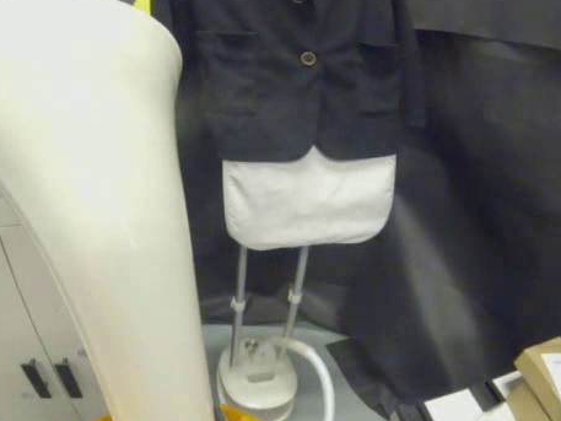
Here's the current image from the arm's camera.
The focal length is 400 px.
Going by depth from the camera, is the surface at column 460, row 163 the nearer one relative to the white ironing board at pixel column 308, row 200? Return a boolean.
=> False
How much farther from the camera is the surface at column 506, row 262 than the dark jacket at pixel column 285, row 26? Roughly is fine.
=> Looks like 272 millimetres.
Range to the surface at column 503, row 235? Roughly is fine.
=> Estimated at 805 millimetres.
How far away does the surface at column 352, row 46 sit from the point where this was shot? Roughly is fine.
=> Estimated at 588 millimetres.
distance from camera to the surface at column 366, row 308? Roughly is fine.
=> Estimated at 1310 millimetres.
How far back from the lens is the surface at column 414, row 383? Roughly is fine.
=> I'd estimate 1061 millimetres.
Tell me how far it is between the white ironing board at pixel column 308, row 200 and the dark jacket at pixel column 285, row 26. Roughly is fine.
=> It comes to 328 millimetres.
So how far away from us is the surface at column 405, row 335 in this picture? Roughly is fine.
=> Depth: 1129 millimetres.
